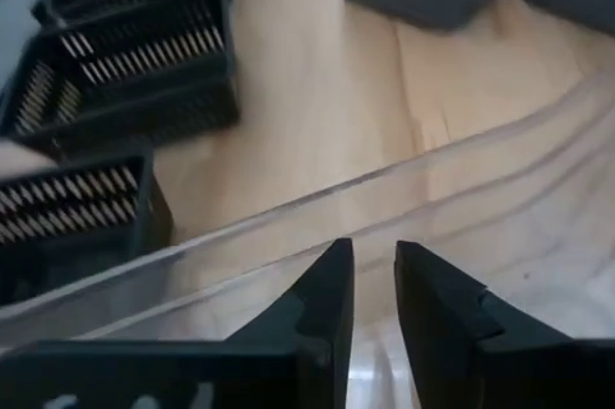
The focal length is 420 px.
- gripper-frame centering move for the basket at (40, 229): Left: 20 cm / down: 7 cm.
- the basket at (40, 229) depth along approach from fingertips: 14 cm.
